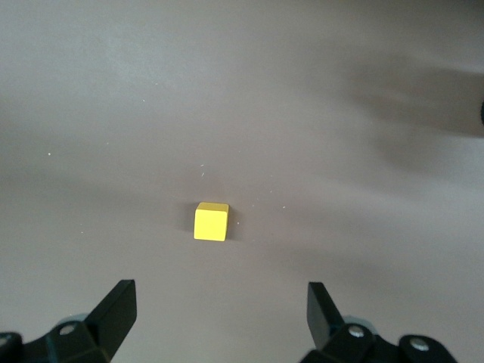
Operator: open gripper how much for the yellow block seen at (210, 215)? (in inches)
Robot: 2.0 inches
